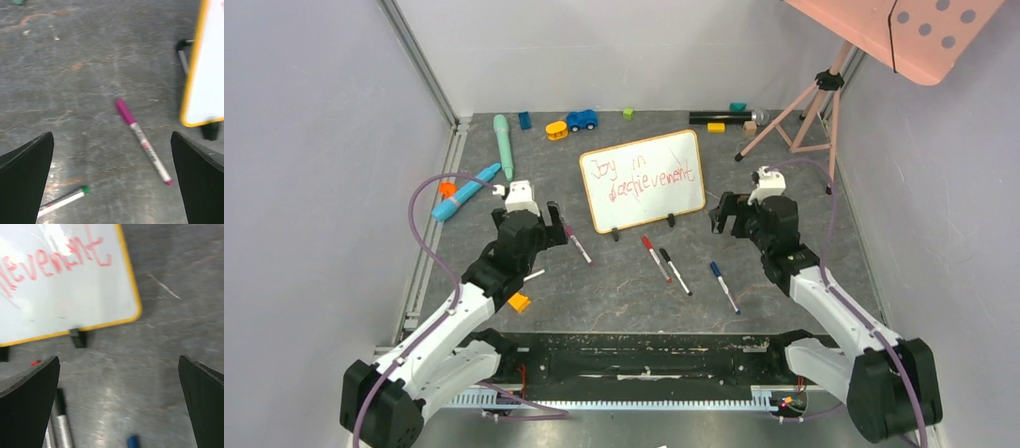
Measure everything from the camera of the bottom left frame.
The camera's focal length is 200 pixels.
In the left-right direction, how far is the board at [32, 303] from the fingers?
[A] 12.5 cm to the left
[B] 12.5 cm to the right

A

